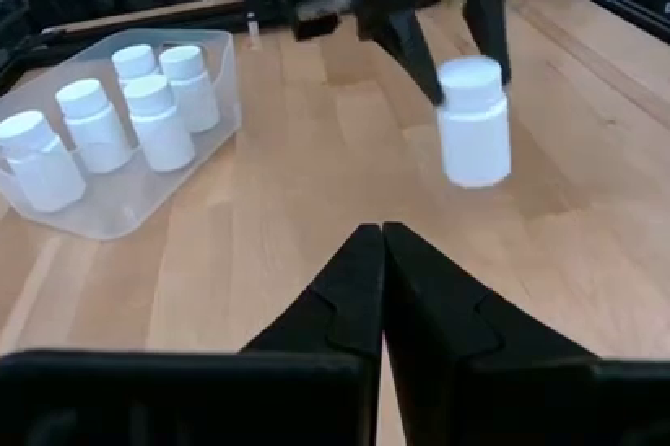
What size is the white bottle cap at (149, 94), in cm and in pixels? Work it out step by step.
True span ≈ 3.2 cm
Edges: (128, 102), (170, 88)
Span in pixels = √((170 − 128)² + (102 − 88)²) = 44 px
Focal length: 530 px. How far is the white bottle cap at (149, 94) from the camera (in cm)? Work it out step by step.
Depth = focal length × true span / span in pixels = 530 × 3.2 / 44 = 38.5 cm
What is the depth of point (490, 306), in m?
0.069
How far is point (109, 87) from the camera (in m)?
0.495
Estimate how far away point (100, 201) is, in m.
0.354
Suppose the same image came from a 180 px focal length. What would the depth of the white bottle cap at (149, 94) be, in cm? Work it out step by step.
Depth = focal length × true span / span in pixels = 180 × 3.2 / 44 = 13.1 cm
